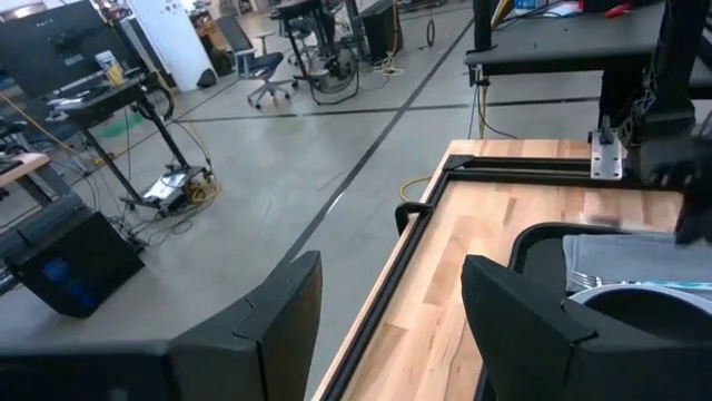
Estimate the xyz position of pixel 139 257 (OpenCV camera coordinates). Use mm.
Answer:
(-1567, 384, 2552)

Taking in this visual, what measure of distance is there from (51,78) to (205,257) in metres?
1.53

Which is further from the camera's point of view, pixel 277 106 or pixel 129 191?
pixel 277 106

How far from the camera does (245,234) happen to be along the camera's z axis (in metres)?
2.43

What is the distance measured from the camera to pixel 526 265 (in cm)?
58.9

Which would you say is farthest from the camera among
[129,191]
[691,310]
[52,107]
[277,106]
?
[277,106]

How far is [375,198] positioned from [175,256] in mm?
1427

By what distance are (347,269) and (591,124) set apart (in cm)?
183.8

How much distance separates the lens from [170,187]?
294.5cm

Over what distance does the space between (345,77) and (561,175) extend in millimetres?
3872

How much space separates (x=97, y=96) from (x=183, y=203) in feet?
3.23

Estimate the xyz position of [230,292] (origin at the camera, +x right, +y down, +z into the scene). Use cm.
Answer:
(-72.1, 49.6, 201.8)

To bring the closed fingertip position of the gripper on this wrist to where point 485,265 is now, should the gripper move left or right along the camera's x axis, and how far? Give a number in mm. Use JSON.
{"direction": "right", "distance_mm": 23}

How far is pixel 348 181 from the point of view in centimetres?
258.9

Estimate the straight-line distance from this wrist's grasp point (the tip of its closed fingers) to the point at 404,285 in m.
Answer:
0.54

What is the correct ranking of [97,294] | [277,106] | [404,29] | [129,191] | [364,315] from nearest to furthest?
[364,315] < [97,294] < [129,191] < [277,106] < [404,29]

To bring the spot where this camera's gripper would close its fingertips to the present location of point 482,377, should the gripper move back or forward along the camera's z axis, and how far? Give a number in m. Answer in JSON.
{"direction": "forward", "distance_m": 0.347}

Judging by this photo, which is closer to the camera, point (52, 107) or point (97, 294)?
point (97, 294)

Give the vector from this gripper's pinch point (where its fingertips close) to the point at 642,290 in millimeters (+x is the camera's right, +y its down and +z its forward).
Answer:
(327, 83, 314)

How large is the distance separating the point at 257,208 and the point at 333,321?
4.157 feet

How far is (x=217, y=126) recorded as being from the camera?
4.33m

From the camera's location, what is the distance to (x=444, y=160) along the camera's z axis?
0.88 m

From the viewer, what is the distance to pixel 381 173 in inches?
100.38

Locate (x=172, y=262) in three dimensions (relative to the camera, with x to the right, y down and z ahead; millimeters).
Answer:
(-1248, 390, 2401)

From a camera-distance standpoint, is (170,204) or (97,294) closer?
(97,294)

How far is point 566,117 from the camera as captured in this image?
2.47 metres

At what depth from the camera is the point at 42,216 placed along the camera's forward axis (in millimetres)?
2131
